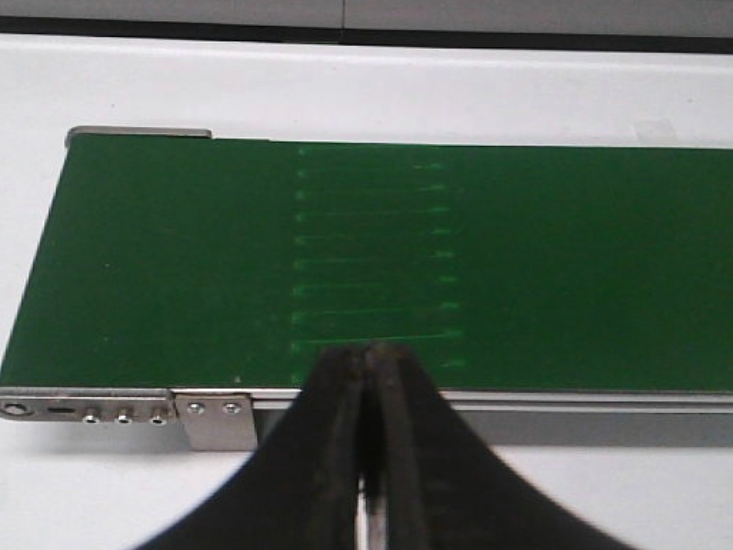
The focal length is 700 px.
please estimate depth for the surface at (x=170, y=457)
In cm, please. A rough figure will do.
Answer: 36
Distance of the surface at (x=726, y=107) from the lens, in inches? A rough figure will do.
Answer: 20
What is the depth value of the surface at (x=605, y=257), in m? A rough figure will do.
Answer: 0.36
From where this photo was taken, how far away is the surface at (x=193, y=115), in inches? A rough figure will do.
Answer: 19
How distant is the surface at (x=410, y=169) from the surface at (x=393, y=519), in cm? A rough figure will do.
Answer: 32
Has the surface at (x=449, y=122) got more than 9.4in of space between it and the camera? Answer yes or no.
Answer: Yes
